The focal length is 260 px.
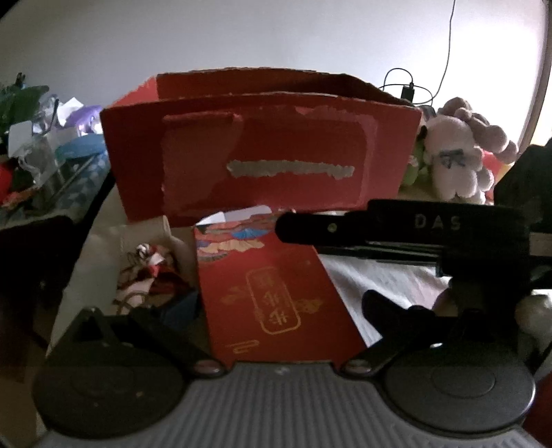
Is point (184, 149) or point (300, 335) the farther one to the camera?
point (184, 149)

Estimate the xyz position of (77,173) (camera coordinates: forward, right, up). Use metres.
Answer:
(0.329, -0.361, 0.095)

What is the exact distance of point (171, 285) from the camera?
0.152 meters

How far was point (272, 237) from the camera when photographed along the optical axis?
0.181 meters

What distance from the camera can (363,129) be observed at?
0.683 feet

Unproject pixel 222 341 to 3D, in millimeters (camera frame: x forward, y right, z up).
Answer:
(117, -31, -57)

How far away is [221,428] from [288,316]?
9.3cm

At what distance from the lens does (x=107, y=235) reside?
0.224 m

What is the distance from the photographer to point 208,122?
0.582 feet

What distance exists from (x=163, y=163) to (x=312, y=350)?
0.179m

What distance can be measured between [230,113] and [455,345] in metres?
0.192

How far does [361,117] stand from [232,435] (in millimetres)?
225

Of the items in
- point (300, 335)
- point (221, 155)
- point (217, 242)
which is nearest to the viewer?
point (300, 335)

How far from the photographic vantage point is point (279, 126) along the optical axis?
19.3 centimetres

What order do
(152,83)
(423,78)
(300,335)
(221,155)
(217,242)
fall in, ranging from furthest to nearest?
(423,78)
(152,83)
(221,155)
(217,242)
(300,335)

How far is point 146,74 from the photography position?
0.541 meters

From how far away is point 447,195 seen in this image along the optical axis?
30.1 centimetres

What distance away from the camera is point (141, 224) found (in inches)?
7.62

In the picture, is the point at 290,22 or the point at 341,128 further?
the point at 290,22

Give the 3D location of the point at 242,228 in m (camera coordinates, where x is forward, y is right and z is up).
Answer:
(0.187, -0.031, 0.000)

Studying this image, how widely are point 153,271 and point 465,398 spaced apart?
172 mm

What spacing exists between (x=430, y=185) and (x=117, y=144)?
39.0cm
